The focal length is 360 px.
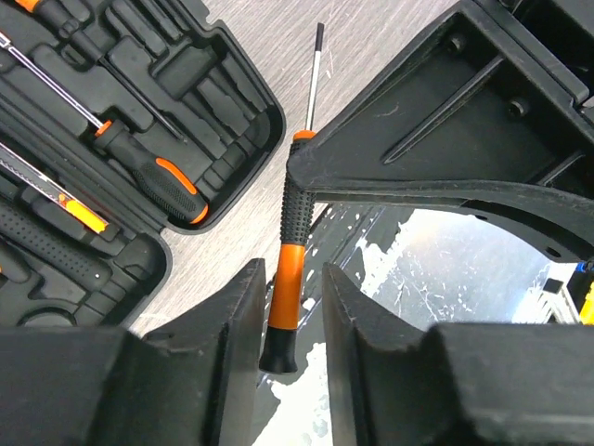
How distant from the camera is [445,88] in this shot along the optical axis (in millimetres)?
128

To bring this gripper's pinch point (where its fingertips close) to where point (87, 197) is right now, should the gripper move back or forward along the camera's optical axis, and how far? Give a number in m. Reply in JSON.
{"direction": "forward", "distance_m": 0.105}

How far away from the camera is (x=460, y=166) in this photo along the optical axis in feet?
0.41

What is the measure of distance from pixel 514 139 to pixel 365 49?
12.53 inches

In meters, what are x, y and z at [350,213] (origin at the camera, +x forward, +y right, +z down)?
(0.421, 0.061, -0.013)

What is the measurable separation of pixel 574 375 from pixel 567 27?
123 mm

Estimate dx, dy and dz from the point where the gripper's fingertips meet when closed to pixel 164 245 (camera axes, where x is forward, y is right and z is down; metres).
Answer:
(0.133, -0.101, -0.001)

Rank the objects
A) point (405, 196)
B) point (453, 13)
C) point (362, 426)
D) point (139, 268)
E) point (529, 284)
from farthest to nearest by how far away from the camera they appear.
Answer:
point (529, 284) > point (139, 268) > point (405, 196) > point (453, 13) > point (362, 426)

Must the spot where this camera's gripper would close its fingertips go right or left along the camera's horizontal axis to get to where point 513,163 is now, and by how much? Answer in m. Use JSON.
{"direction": "right", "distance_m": 0.076}

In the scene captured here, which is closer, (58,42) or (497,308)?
(58,42)

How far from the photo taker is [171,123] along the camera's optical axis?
284 mm

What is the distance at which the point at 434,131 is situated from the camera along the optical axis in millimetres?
129

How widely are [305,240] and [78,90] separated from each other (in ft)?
0.68

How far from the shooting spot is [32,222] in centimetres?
24.7

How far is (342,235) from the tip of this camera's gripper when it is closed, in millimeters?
277

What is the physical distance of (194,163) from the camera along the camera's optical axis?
0.990ft

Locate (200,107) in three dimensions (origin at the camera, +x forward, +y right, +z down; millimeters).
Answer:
(293, -79, -95)

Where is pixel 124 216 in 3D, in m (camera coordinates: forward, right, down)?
(0.266, -0.127, -0.006)

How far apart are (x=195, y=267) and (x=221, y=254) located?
27mm

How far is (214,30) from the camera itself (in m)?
0.28

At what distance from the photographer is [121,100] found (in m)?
0.26

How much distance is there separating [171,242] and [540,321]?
75.7cm

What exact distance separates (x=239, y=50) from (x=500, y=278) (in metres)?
0.57

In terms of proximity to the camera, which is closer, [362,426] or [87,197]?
[362,426]

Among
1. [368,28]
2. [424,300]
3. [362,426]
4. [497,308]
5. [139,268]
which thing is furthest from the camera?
[497,308]

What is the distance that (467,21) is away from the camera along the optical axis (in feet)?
0.38

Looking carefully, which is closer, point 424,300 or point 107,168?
point 107,168
